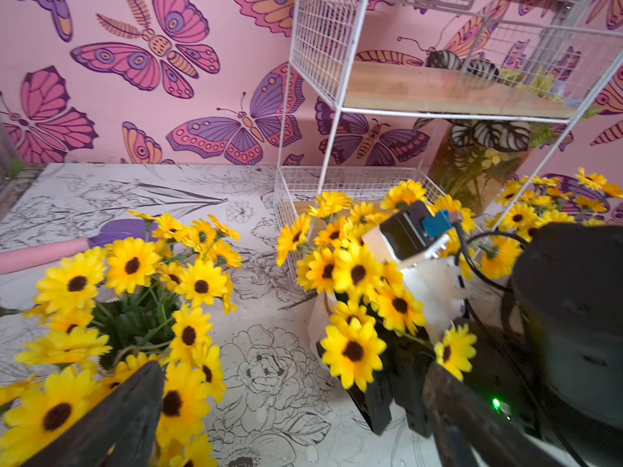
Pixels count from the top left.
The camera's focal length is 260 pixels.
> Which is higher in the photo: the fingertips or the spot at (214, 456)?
The fingertips
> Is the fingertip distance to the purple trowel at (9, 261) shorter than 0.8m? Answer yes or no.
Yes
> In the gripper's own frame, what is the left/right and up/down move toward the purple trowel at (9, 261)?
Left 0.361m, down 0.097m
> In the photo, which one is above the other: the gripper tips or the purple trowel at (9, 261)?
The purple trowel at (9, 261)
